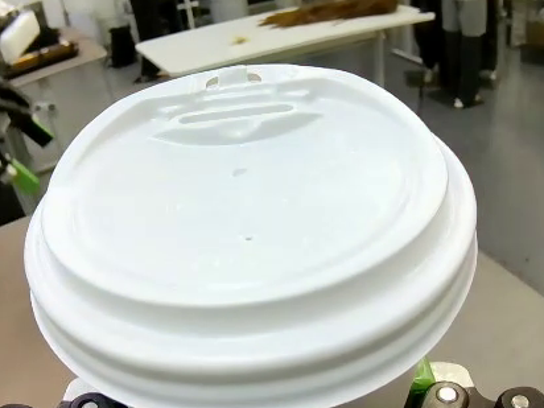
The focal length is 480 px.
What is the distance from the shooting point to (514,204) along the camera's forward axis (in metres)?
2.17

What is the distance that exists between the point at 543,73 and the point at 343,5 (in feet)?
8.54

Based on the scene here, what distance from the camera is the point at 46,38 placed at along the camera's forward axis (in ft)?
6.86

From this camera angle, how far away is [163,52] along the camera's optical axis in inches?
69.52

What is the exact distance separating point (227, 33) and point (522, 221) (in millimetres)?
1564

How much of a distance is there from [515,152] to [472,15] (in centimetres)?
93.4

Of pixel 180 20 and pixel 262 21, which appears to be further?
pixel 180 20

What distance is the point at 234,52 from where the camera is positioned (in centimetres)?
162.7

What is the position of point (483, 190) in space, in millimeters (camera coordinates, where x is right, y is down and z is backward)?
(1080, -67, -2292)

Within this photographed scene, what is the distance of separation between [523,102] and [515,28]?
1.75m

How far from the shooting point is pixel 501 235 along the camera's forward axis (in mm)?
1987

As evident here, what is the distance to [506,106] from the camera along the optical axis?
3075mm

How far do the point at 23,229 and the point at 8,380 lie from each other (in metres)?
0.38

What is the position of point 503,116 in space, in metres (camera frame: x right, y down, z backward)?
(1.563, -0.581, -2.949)

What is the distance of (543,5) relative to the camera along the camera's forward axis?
143.91 inches

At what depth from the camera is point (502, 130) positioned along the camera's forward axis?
109.70 inches

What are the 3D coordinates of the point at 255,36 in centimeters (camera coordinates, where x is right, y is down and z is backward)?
(-5.9, -65.2, -179.6)

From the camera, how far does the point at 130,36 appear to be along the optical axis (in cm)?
491.4

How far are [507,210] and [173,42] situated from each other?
67.02 inches
